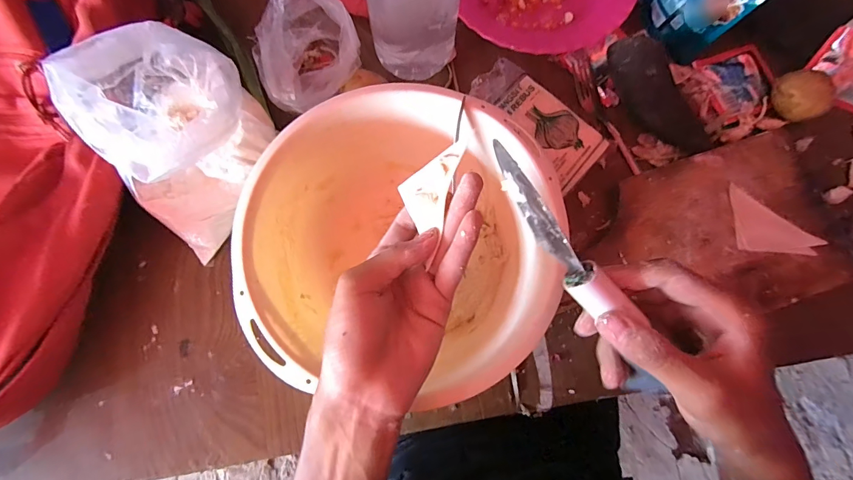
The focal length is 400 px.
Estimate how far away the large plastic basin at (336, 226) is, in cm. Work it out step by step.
Opposite edges: (231, 228), (568, 228)
True size: about 29.2 cm
Size in pixels = 568 - 231 = 337 px
Distance from the camera = focal length * true size / size in pixels = 400 * 29.2 / 337 = 34.7 cm
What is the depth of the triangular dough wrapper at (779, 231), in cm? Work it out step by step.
Opposite edges: (729, 184), (826, 245)
True size: about 11.2 cm
Size in pixels = sqrt((826 - 729)^2 + (245 - 184)^2) = 115 px
Distance from the camera = focal length * true size / size in pixels = 400 * 11.2 / 115 = 39.0 cm
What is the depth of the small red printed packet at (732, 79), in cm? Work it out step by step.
Opposite edges: (693, 68), (770, 68)
True size: about 8.4 cm
Size in pixels = 770 - 693 = 77 px
Distance from the camera = focal length * true size / size in pixels = 400 * 8.4 / 77 = 43.6 cm
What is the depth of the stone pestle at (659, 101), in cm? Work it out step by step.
Opposite edges: (627, 36), (689, 154)
True size: about 13.6 cm
Size in pixels = sqrt((689 - 627)^2 + (154 - 36)^2) = 133 px
Distance from the camera = focal length * true size / size in pixels = 400 * 13.6 / 133 = 40.9 cm
